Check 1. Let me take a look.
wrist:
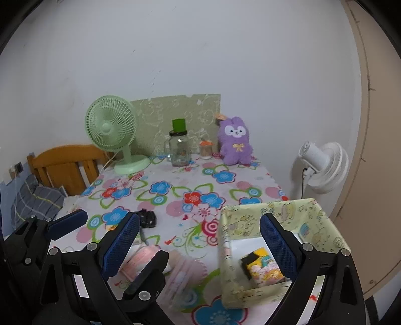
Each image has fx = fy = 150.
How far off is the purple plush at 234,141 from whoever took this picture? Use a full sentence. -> The purple plush at 234,141 lies at roughly 600 millimeters from the camera.
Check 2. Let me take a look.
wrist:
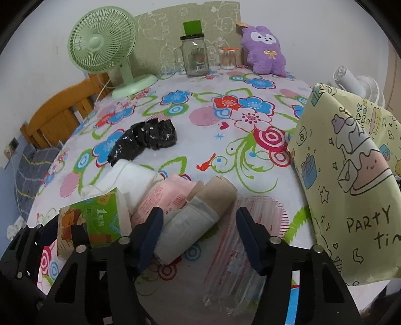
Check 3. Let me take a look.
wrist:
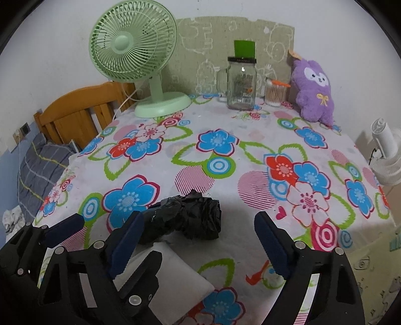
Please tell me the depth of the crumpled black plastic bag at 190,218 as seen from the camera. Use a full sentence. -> The z-distance from the camera to the crumpled black plastic bag at 190,218 is 136 millimeters.
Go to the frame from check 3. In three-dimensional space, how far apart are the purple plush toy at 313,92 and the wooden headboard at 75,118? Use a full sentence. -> The direct distance between the purple plush toy at 313,92 and the wooden headboard at 75,118 works out to 984 millimeters.
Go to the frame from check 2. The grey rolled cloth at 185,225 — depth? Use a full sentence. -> The camera sees the grey rolled cloth at 185,225 at a depth of 120 millimeters.
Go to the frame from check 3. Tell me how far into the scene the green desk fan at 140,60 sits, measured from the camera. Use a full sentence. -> The green desk fan at 140,60 is at a depth of 243 millimeters.
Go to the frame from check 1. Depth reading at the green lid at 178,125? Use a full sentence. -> Looking through the camera, the green lid at 178,125 is about 559 millimeters away.
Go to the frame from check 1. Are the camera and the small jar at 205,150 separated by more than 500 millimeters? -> Yes.
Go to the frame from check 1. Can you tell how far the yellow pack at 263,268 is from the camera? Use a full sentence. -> The photo places the yellow pack at 263,268 at a depth of 198 millimeters.
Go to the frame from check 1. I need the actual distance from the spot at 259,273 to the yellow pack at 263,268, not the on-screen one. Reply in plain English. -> Straight-line distance, the spot at 259,273 to the yellow pack at 263,268: 10 millimeters.
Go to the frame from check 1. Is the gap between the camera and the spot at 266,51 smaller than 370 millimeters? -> No.
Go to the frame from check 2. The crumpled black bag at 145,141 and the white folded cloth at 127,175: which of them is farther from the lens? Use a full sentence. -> From the camera's viewpoint, the farther of the crumpled black bag at 145,141 and the white folded cloth at 127,175 is the crumpled black bag.
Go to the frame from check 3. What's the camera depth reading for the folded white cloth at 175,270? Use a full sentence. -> The folded white cloth at 175,270 lies at roughly 112 millimeters from the camera.
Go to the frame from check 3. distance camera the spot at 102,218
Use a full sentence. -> Measured from the camera, the spot at 102,218 is 170 millimeters away.
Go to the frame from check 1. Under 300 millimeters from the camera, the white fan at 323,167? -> No.
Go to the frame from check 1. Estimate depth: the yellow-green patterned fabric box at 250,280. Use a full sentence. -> From where the picture was taken, the yellow-green patterned fabric box at 250,280 is about 194 millimeters away.
